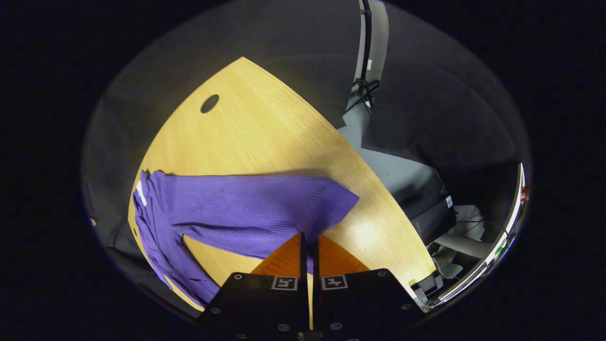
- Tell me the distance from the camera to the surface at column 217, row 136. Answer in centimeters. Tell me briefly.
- The depth is 22.3 cm.
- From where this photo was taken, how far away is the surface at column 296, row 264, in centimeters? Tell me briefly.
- That's 8.5 cm.
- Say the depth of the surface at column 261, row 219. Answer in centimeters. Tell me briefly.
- 17.6 cm from the camera.
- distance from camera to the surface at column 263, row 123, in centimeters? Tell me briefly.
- 20.7 cm or so.
